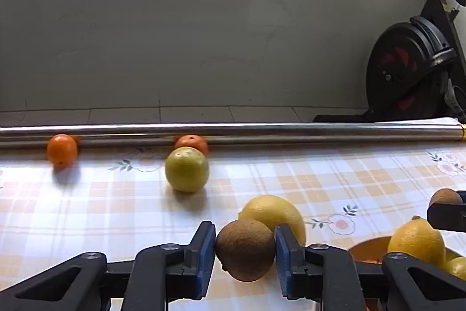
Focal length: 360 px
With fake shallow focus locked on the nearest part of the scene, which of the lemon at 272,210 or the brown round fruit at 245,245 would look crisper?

the brown round fruit

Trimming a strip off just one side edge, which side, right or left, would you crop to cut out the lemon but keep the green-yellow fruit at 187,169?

right

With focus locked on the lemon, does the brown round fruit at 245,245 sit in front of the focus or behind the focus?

in front of the focus

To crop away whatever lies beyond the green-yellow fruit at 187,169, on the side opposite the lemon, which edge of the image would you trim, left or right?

left

